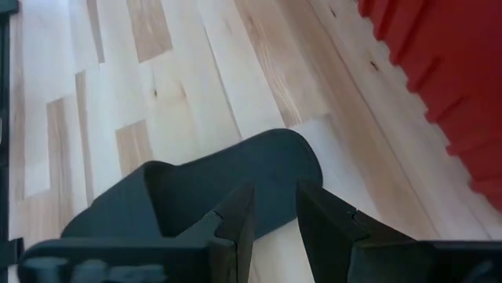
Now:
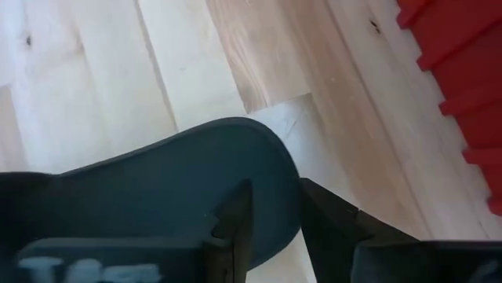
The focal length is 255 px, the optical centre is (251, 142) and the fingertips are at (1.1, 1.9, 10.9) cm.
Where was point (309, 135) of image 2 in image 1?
[329, 142]
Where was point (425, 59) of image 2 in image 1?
[410, 84]
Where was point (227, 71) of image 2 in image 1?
[272, 101]
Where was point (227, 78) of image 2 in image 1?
[272, 106]
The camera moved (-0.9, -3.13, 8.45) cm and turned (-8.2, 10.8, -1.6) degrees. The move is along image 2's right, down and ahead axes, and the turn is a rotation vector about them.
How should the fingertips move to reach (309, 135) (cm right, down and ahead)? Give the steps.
Match in image 1: (329, 142)
Lens distortion: small
Without the rotation = (329, 142) rotated by (8.2, -10.8, 1.6) degrees = (280, 107)
Disparity in x = 280 − 309 = -29 px
Pixels from centre = 280 − 251 = 29 px
Depth = (focal length × move right − pixels from centre × move ahead) / disparity = (255 × (-0.9) − 29 × 8.45) / (-29) = (-229.5 − 245.05) / (-29) = -474.55 / (-29) = 16.4 cm
Right of the camera = (x − centre x) × depth / focal length = (309 − 251) × 16.4 / 255 = 3.7 cm
Down from the camera = (y − centre y) × depth / focal length = (135 − 142) × 16.4 / 255 = -0.5 cm
Offset = (right, down, depth) − fingertips = (3.7, -0.5, 16.4) − (1.1, 1.9, 10.9) = (2.6, -2.4, 5.5) cm
Between the fingers? no
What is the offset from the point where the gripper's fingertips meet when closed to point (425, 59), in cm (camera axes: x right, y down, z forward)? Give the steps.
Match in image 1: (410, 84)
Lens distortion: small
Without the rotation = (410, 84) rotated by (8.2, -10.8, 1.6) degrees = (356, 55)
Disparity in x = 356 − 425 = -69 px
Pixels from centre = 356 − 251 = 105 px
Depth = (focal length × move right − pixels from centre × move ahead) / disparity = (255 × (-0.9) − 105 × 8.45) / (-69) = (-229.5 − 887.25) / (-69) = -1116.75 / (-69) = 16.2 cm
Right of the camera ≈ 11.2 cm
Down from the camera ≈ -5.4 cm
Offset = (right, down, depth) − fingertips = (11.2, -5.4, 16.2) − (1.1, 1.9, 10.9) = (10.1, -7.3, 5.3) cm
Between the fingers? no
